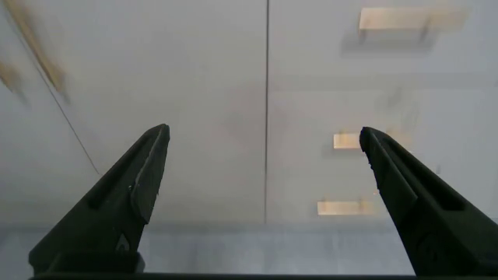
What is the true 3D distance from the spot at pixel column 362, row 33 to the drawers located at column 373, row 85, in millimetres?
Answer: Just about 95 mm.
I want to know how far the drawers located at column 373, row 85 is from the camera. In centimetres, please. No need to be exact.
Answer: 42 cm or so.
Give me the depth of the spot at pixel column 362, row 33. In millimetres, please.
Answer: About 372 mm.
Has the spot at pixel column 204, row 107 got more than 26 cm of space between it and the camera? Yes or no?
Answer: Yes.
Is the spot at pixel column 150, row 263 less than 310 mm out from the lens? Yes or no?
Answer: No.
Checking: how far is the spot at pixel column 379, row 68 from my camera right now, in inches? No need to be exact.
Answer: 16 in from the camera.
